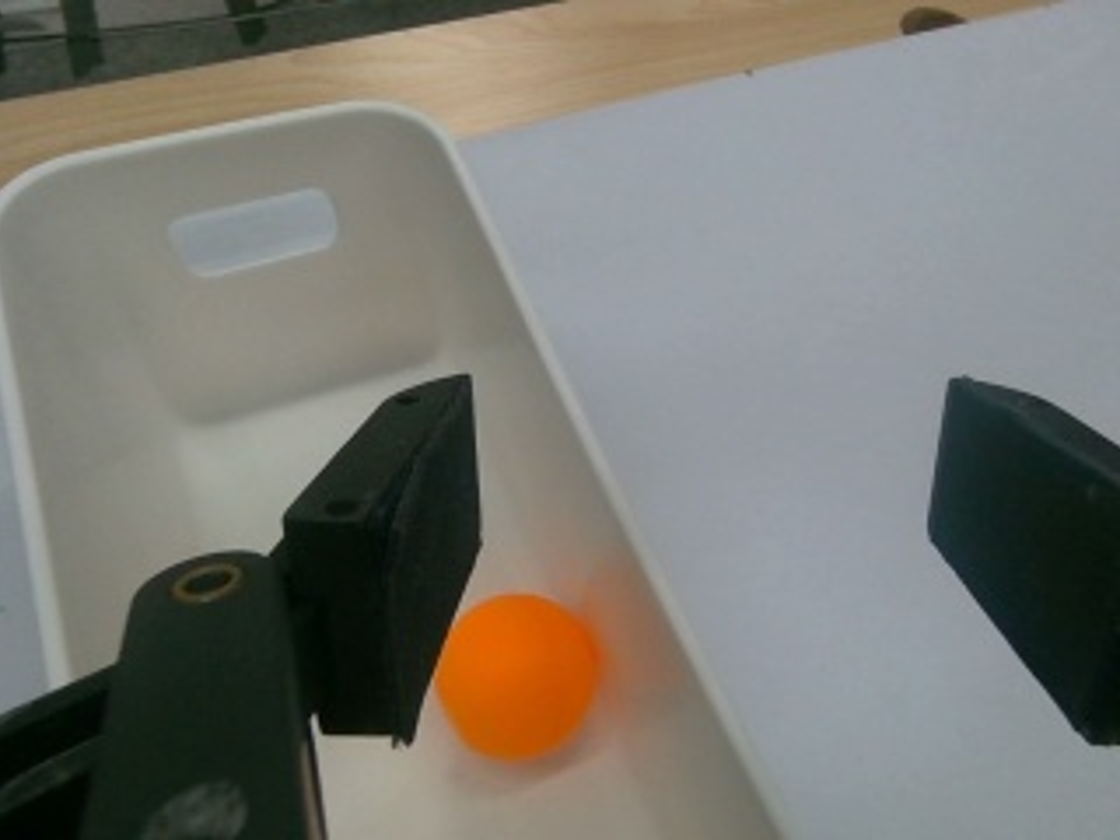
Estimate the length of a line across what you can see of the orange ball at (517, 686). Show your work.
Physical size ≈ 4.2 cm
Edge pixels: (500, 757), (540, 597)
Size in the image = √((540 − 500)² + (757 − 597)²) = 165 px
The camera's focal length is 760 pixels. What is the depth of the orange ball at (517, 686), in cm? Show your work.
Distance from the camera = focal length × physical size / size in the image = 760 × 4.2 / 165 = 19.3 cm
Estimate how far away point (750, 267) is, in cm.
30.8
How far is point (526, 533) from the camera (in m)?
0.239
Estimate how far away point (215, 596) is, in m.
0.068
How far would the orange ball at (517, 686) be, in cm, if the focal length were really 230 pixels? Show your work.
Distance from the camera = focal length × physical size / size in the image = 230 × 4.2 / 165 = 5.9 cm
